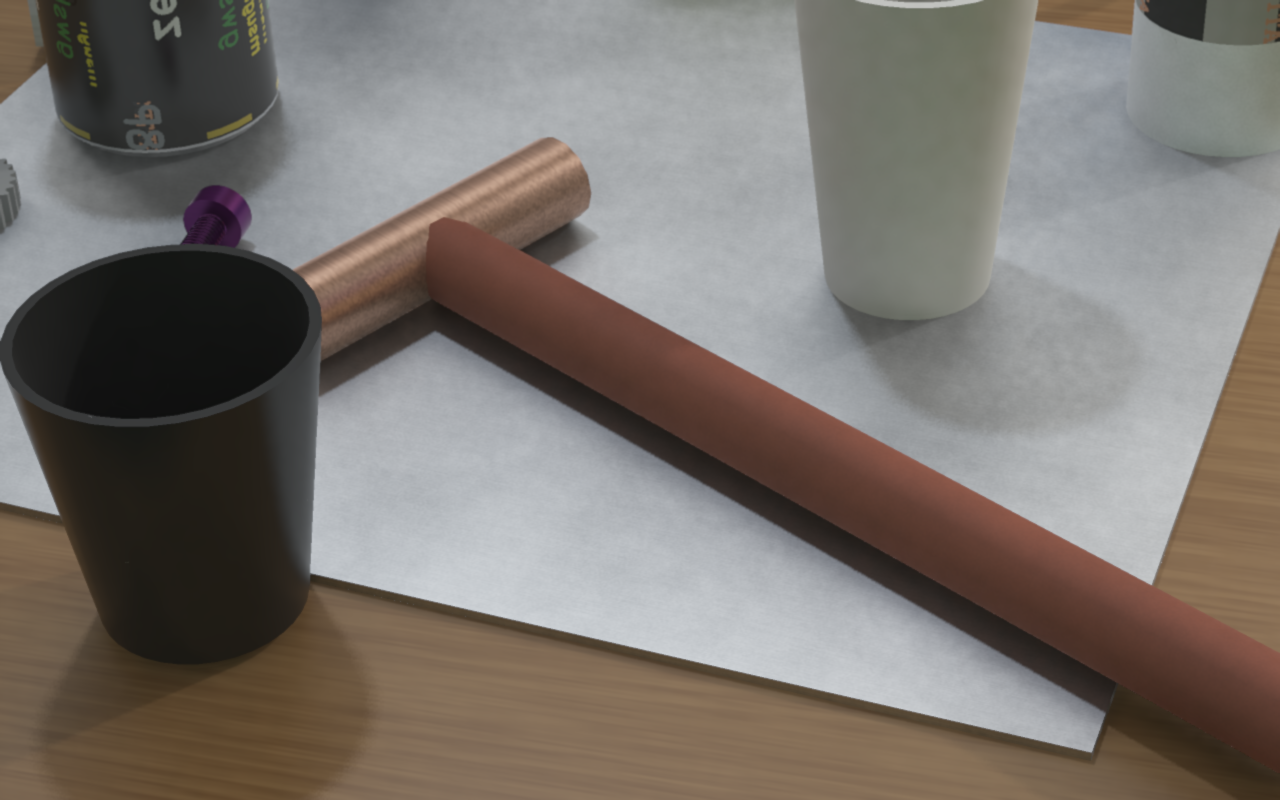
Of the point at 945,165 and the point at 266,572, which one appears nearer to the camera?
the point at 266,572

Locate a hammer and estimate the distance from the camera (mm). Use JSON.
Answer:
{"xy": [786, 441], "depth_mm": 715}

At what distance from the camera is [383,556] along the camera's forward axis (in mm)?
717

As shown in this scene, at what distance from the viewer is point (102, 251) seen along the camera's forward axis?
84.2 centimetres

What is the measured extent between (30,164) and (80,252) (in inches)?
2.33

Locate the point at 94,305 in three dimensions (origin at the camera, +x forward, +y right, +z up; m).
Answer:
(0.685, -0.137, 0.024)

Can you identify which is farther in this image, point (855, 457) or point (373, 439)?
point (373, 439)

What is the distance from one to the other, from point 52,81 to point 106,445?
0.289 meters

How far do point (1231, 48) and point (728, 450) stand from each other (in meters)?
0.231

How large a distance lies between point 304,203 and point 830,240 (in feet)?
0.572

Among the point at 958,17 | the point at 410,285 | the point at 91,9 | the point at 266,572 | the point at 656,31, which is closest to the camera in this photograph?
the point at 266,572

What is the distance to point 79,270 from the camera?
681 mm

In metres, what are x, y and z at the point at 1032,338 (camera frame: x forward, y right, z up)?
(0.788, 0.113, 0.018)

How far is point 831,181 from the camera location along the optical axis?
2.559 feet

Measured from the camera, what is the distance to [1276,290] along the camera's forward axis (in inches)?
31.86

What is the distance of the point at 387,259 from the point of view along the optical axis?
0.789m

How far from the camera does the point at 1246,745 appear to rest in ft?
2.080

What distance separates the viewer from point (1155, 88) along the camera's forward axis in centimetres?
86.6
